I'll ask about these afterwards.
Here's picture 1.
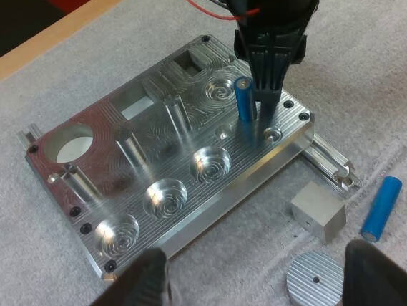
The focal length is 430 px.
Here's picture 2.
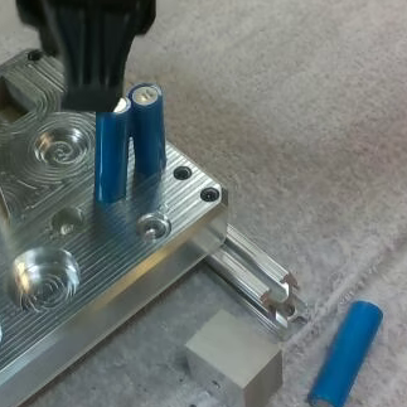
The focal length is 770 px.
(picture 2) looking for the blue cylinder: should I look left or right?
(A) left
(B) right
B
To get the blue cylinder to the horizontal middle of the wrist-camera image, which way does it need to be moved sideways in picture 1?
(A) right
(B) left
B
